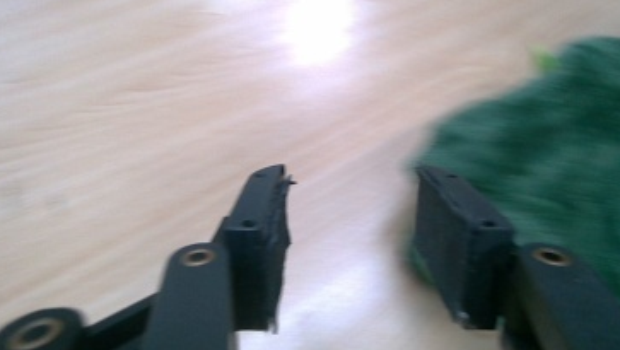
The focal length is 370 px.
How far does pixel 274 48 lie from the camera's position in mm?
276

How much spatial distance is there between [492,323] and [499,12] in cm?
30.2

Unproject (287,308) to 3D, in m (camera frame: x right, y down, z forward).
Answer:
(-0.010, 0.062, 0.172)

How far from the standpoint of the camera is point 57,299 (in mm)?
175

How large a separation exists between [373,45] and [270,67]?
0.080m

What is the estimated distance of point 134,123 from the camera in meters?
0.236

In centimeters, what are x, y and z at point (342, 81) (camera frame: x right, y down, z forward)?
(2.3, -6.5, 25.6)

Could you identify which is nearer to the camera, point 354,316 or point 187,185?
point 354,316

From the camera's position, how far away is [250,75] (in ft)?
0.851

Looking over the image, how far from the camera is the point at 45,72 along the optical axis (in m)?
0.263

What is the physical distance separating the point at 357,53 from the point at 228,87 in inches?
3.86

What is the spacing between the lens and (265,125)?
0.234 metres

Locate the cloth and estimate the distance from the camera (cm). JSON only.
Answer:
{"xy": [583, 175], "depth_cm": 17.1}

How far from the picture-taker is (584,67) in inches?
7.22

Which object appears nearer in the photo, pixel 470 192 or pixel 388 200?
pixel 470 192

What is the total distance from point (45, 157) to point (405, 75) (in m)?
0.236

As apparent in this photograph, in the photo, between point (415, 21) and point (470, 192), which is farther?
point (415, 21)

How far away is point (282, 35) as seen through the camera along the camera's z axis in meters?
0.285
